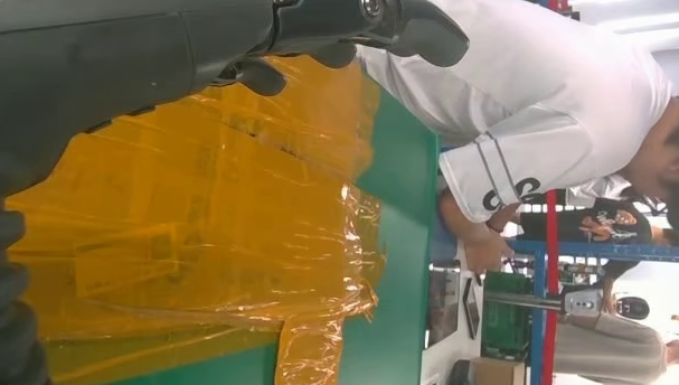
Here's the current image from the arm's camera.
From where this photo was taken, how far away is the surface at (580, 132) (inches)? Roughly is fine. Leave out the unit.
29
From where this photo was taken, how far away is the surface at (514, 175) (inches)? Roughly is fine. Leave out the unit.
30
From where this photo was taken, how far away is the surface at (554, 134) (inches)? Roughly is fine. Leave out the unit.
29
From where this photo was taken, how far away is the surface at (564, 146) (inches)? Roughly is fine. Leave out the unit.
30
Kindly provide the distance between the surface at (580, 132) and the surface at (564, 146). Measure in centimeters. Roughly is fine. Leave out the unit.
3
